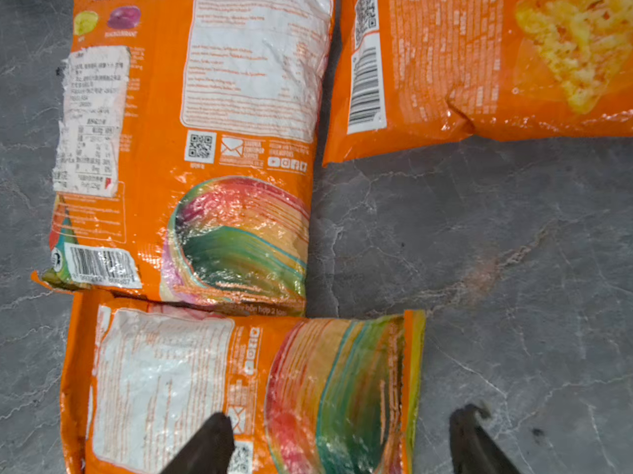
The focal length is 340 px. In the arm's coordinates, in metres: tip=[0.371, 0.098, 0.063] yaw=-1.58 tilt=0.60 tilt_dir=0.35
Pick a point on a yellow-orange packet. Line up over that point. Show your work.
Yellow-orange packet: at (203, 40)
Where the gripper would land: (351, 397)
Offset right in the picture ≈ -0.058 m
Offset up in the picture ≈ 0.129 m
Picture right, in the arm's axes = (cos(yaw), sin(yaw)) = (cos(-1.58), sin(-1.58)) = (-0.009, -1.000)
Picture up, in the arm's axes = (-sin(yaw), cos(yaw)) = (1.000, -0.009)
Move = offset right × picture right + offset up × picture up = -0.058 × (-0.009, -1.000) + 0.129 × (1.000, -0.009) = (0.130, 0.057) m
Goal = tip + move = (0.371, 0.098) + (0.130, 0.057) = (0.501, 0.155) m
Length of the move = √(0.130² + 0.057²) = 0.142 m
Lined up already (within 0.02 m)? 0.142 ≥ 0.02, so no
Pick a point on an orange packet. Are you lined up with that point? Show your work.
Orange packet: at (312, 383)
Where the gripper would land: (351, 397)
Offset right in the picture ≈ -0.014 m
Offset up in the picture ≈ 0.004 m
Picture right, in the arm's axes = (cos(yaw), sin(yaw)) = (cos(-1.58), sin(-1.58)) = (-0.009, -1.000)
Picture up, in the arm's axes = (-sin(yaw), cos(yaw)) = (1.000, -0.009)
Move = offset right × picture right + offset up × picture up = -0.014 × (-0.009, -1.000) + 0.004 × (1.000, -0.009) = (0.004, 0.014) m
Goal = tip + move = (0.371, 0.098) + (0.004, 0.014) = (0.375, 0.112) m
Length of the move = √(0.004² + 0.014²) = 0.015 m
Lined up (within 0.02 m)? 0.015 < 0.02, so yes
